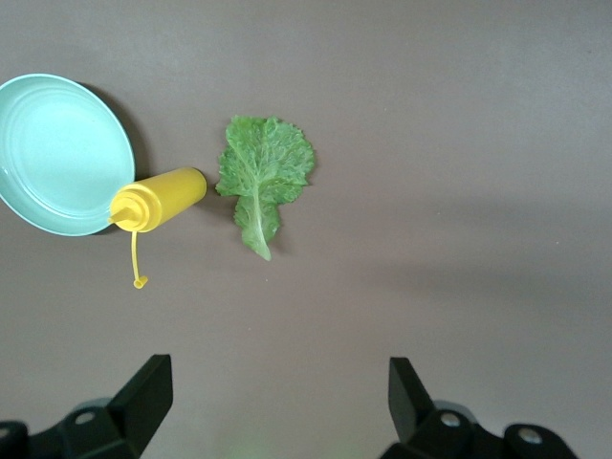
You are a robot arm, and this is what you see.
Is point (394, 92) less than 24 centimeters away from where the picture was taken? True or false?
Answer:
False.
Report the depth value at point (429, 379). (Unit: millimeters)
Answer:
Approx. 539 millimeters.
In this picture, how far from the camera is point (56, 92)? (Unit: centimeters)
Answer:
Approx. 44.4 centimeters.
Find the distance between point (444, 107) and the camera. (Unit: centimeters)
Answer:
Approx. 42.6 centimeters.
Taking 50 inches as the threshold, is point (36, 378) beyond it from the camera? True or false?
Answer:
False.
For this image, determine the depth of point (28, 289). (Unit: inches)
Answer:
Approx. 21.5 inches.
